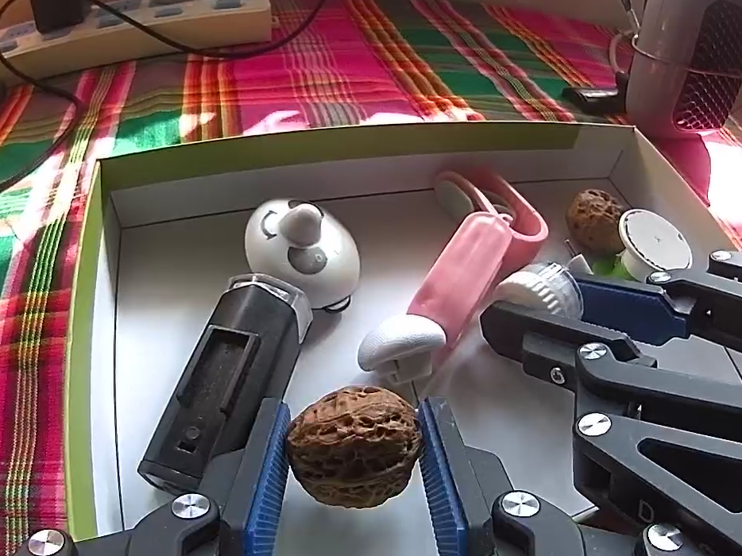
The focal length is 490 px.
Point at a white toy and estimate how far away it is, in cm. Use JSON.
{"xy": [296, 244], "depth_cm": 15.1}
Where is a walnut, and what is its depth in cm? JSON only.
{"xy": [353, 448], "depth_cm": 10.2}
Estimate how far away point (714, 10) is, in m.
0.198
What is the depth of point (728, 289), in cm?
11.1
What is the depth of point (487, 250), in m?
0.155
